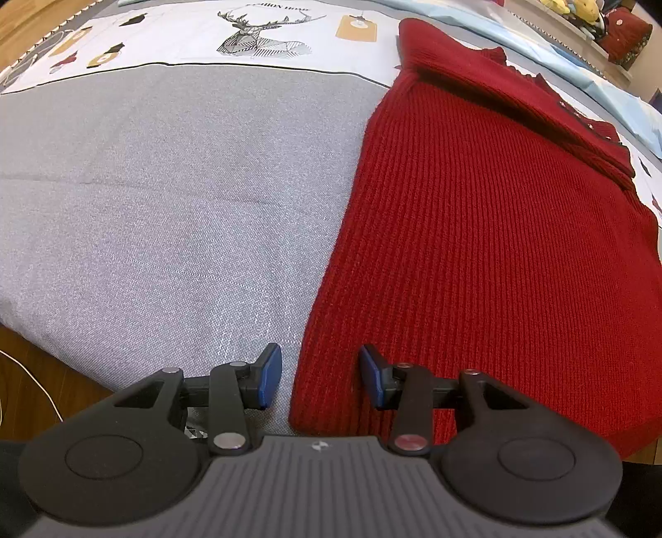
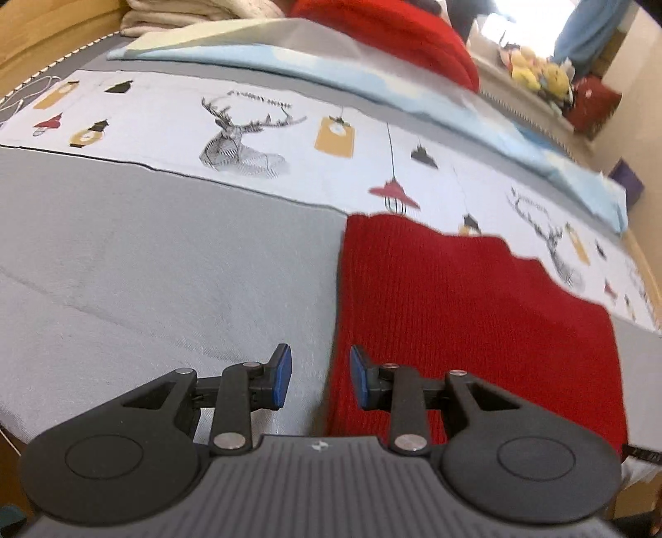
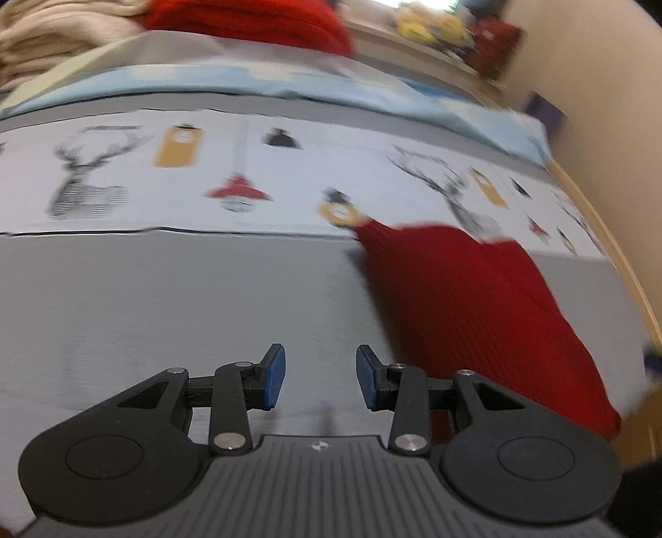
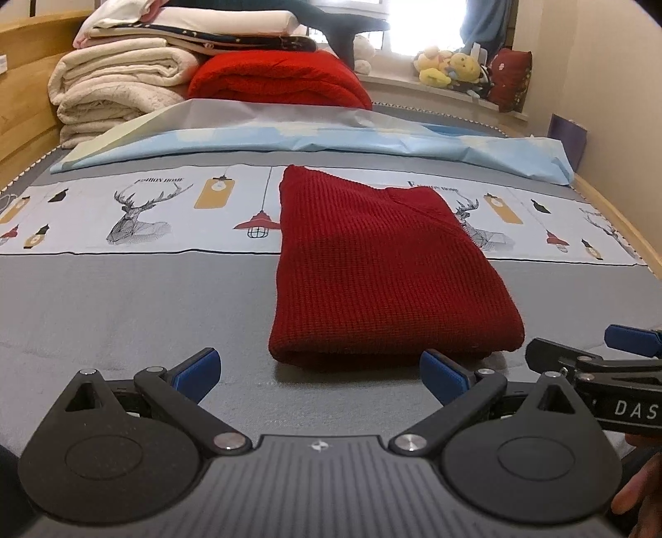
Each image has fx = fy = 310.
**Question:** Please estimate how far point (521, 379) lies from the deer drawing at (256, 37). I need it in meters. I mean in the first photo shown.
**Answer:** My estimate is 0.483 metres.

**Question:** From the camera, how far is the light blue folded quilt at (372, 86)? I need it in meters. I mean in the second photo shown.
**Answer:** I'd say 0.635 metres.

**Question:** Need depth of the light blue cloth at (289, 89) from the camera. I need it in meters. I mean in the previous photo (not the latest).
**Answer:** Looks like 0.603 metres.

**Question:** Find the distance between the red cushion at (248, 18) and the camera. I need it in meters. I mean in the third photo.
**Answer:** 0.543 metres.

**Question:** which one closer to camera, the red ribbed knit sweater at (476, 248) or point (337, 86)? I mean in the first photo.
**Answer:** The closer one is the red ribbed knit sweater at (476, 248).

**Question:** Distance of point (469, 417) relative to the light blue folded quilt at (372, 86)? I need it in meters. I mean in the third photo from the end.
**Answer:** It comes to 0.757 metres.

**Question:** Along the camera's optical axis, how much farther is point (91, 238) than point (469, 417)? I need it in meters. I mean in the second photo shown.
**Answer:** 0.193 metres behind.

